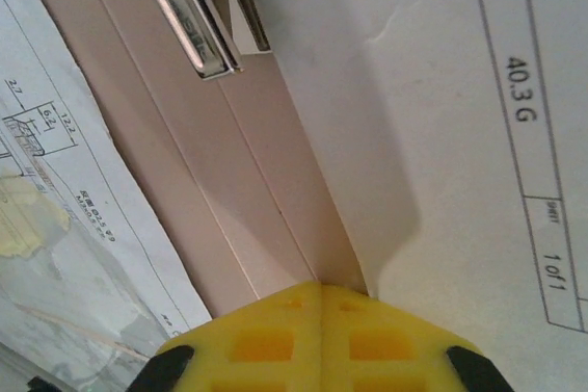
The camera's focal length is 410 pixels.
Q: fingers to the pinkish-tan card folder at pixel (195, 154) how far
Report lengths in cm. Round it.
A: 4 centimeters
